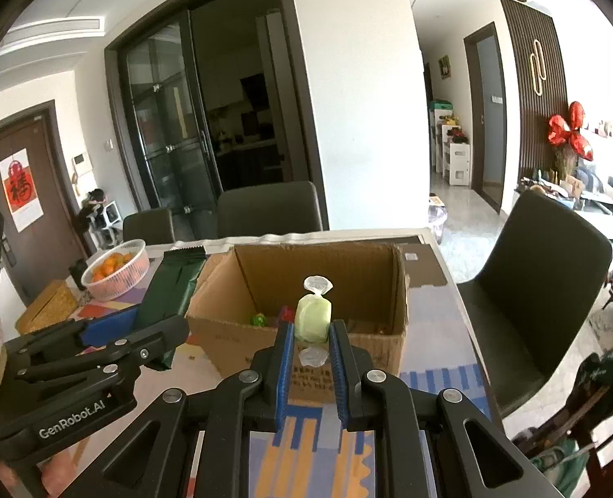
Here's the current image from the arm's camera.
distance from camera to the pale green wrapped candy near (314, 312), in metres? 0.121 metres
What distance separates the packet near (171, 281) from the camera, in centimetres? 15.6 centimetres
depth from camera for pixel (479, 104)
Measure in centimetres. 227.4 centimetres
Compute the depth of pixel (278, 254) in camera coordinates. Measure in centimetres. 34.6 centimetres
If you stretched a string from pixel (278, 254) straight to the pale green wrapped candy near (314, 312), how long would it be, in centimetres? 23.0 centimetres
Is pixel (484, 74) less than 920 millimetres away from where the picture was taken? No
